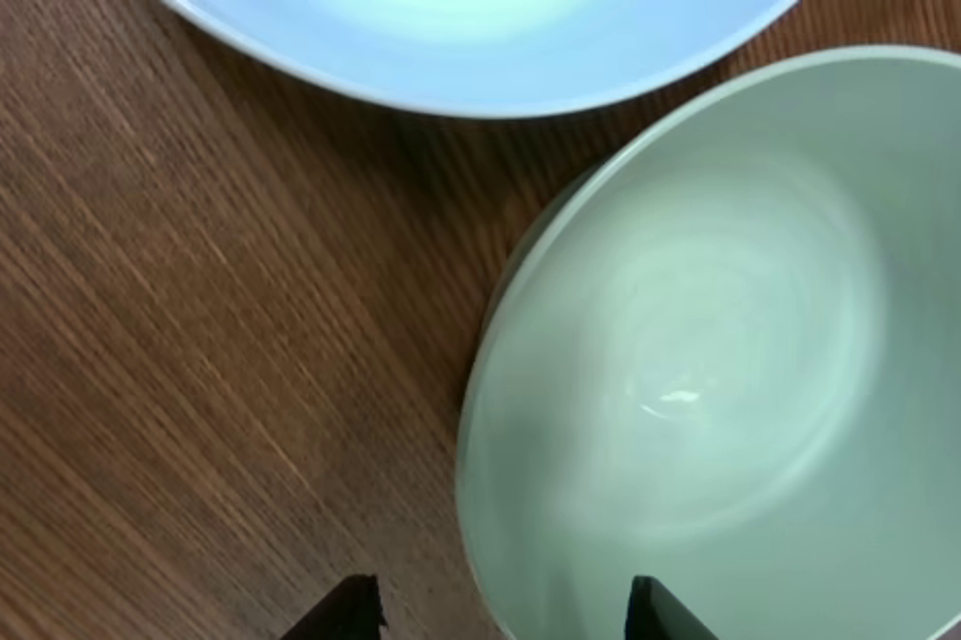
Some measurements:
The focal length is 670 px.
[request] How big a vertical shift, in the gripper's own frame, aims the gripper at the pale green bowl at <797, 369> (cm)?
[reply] Up: 0.5 centimetres
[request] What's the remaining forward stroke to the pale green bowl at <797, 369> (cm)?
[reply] 6.8 centimetres
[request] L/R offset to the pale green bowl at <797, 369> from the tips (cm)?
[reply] Right: 6.8 centimetres
